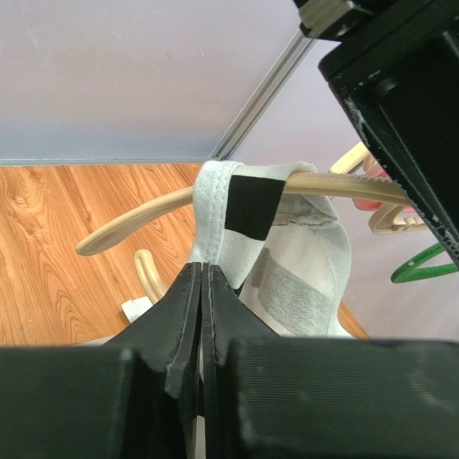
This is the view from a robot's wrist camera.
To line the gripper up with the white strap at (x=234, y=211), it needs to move 1.2cm right.
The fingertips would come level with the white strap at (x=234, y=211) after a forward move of 0.9cm.
